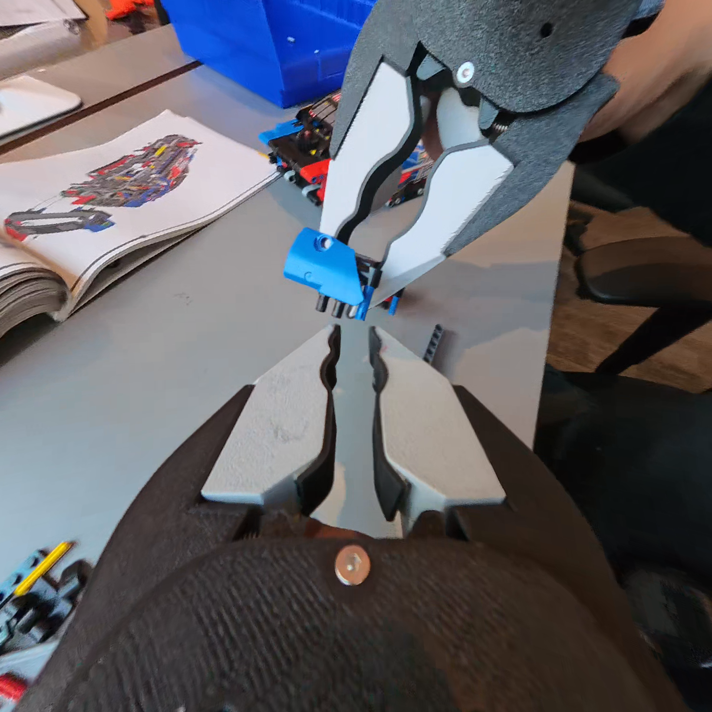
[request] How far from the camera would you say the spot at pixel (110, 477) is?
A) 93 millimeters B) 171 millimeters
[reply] B
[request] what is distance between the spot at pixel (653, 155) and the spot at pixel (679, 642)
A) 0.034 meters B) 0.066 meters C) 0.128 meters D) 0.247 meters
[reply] D
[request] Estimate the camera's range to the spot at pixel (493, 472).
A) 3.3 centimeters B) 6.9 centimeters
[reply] B
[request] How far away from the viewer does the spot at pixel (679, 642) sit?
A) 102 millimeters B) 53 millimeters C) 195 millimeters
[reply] A
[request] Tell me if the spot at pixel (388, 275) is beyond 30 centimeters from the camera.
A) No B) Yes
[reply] A
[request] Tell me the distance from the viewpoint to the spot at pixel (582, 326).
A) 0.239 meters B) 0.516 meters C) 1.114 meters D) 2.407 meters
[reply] C
